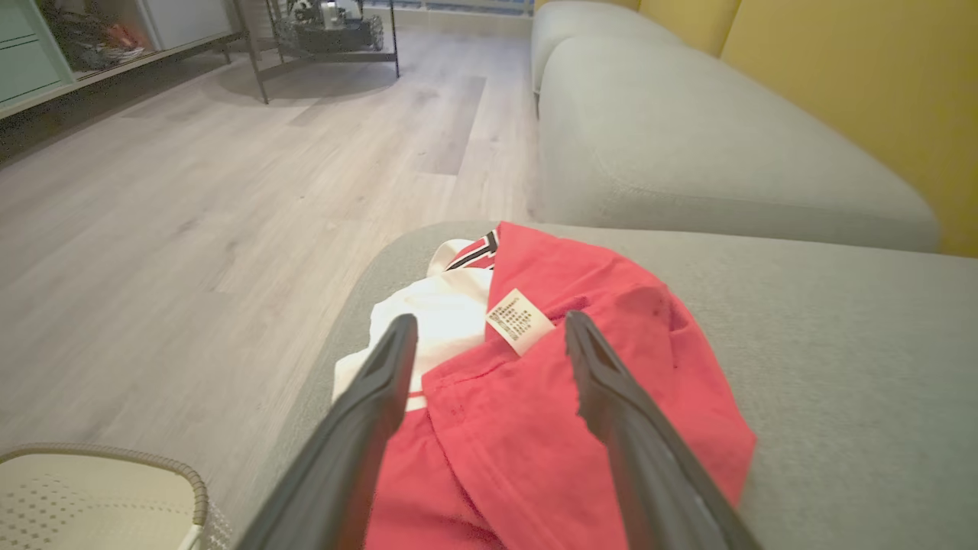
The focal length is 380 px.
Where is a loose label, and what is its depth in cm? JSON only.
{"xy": [517, 321], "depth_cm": 20.6}
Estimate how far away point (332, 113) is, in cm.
150.2
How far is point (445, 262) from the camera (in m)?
0.29
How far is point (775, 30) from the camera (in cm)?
95.6
